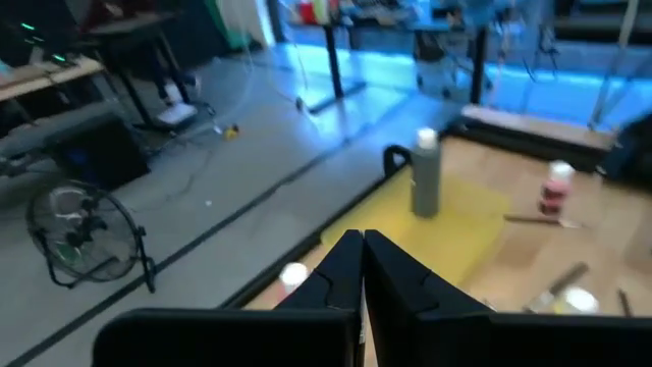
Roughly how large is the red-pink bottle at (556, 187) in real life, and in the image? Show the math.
Physical span ≈ 9.2 cm
Edges: (547, 214), (565, 162)
Apparent span = √((565 - 547)² + (214 - 162)²) = 55 px
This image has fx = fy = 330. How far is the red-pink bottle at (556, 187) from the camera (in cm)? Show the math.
Distance = focal length × physical span / apparent span = 330 × 9.2 / 55 = 55.2 cm
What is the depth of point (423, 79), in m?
3.287
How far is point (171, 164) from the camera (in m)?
2.673
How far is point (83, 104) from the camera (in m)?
2.437
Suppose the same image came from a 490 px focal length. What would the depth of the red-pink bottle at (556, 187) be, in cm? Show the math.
Distance = focal length × physical span / apparent span = 490 × 9.2 / 55 = 82.0 cm
